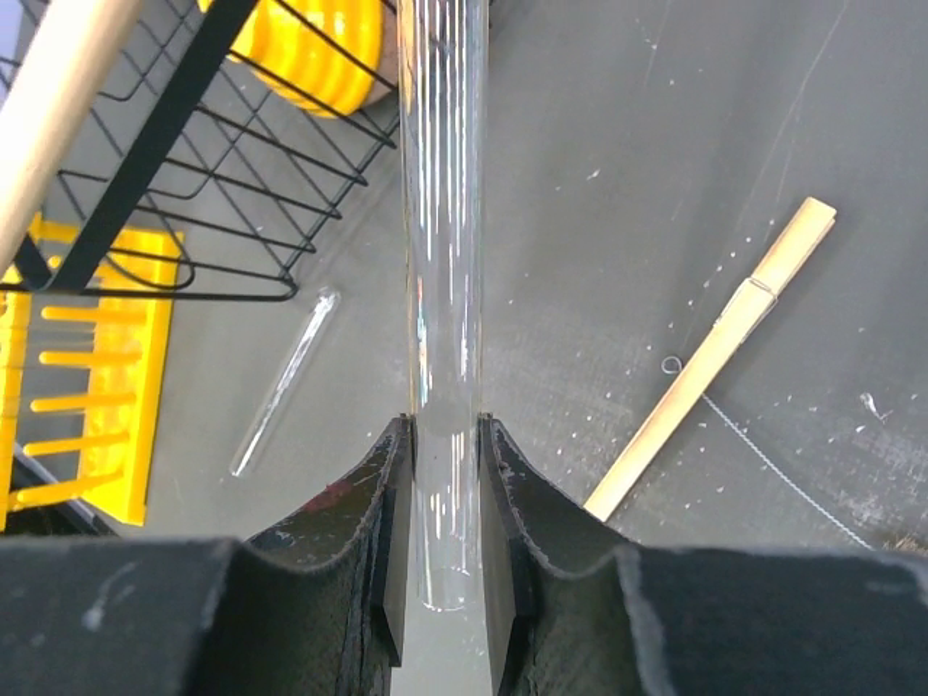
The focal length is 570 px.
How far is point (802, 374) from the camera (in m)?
0.24
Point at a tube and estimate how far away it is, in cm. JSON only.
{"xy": [442, 32], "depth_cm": 10.8}
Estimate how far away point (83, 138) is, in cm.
50.4
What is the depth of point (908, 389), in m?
0.23
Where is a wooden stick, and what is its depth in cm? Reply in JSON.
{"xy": [751, 300], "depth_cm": 23.7}
